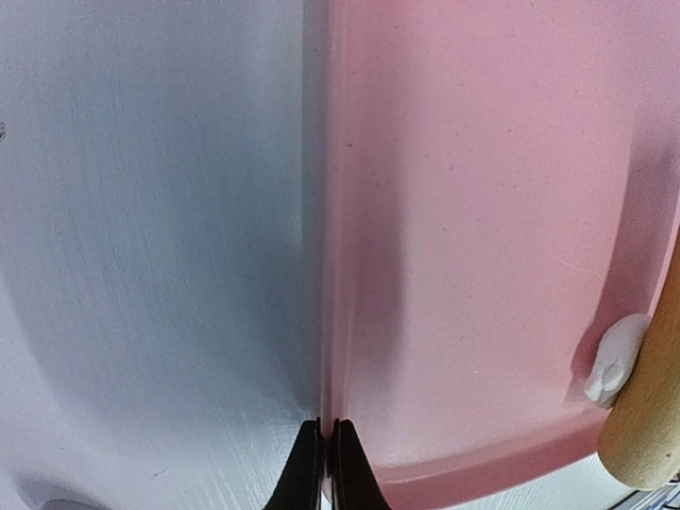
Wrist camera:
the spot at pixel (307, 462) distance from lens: 7.0 centimetres.
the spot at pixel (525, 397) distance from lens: 11.4 centimetres.
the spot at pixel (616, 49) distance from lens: 7.7 centimetres.
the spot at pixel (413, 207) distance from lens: 8.4 centimetres.
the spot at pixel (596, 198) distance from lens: 9.3 centimetres.
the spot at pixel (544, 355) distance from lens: 10.9 centimetres.
